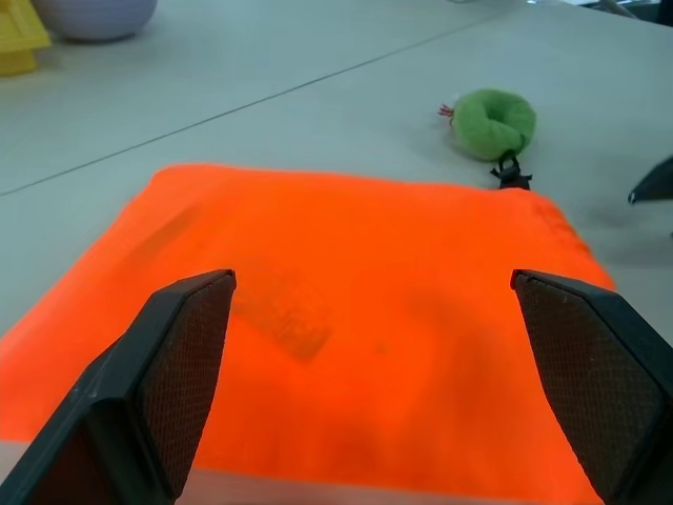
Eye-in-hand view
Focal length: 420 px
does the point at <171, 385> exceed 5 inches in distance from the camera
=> No.
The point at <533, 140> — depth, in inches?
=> 11.8 inches.
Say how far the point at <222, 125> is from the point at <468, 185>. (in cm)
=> 17.0 centimeters.
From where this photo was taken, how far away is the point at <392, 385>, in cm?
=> 13.2 centimeters.
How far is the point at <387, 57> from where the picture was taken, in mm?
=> 406 millimeters.
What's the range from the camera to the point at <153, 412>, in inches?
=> 2.4 inches.
